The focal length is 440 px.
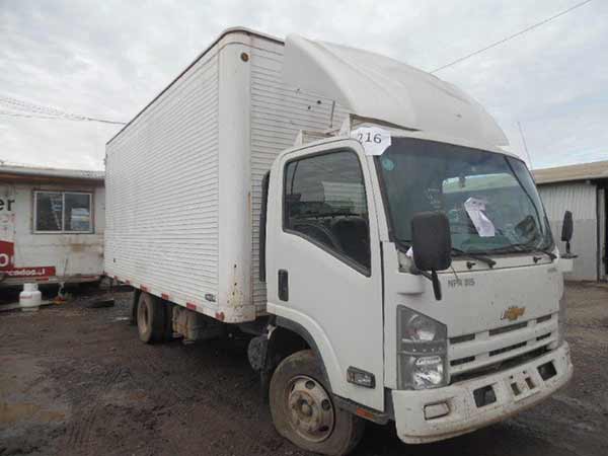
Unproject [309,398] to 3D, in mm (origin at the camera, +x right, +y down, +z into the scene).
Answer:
(42, 1297, 3332)

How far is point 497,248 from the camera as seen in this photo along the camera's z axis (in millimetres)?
3033

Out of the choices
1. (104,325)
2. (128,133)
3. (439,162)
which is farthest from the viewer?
(104,325)

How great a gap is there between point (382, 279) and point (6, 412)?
4223mm

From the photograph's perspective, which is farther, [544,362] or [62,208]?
[62,208]

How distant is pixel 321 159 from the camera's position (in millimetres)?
3287

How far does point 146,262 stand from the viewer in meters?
6.28

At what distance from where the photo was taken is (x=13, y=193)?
37.4ft

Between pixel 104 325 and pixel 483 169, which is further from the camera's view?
pixel 104 325

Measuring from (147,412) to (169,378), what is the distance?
984 millimetres

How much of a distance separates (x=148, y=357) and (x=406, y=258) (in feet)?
16.2

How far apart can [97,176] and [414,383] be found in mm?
11452

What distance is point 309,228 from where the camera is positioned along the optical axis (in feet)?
10.9

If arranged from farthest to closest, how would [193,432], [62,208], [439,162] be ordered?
1. [62,208]
2. [193,432]
3. [439,162]

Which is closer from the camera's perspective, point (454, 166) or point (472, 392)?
point (472, 392)

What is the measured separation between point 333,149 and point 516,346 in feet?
6.17

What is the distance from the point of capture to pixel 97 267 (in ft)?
40.0

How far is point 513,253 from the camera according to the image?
3086 millimetres

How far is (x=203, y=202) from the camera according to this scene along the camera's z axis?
173 inches

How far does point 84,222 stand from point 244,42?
1009 cm

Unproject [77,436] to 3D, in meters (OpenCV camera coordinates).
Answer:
(-2.02, 1.86, 3.91)

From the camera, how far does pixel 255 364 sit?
3883mm

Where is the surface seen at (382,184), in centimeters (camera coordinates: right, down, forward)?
(50, -27, 277)
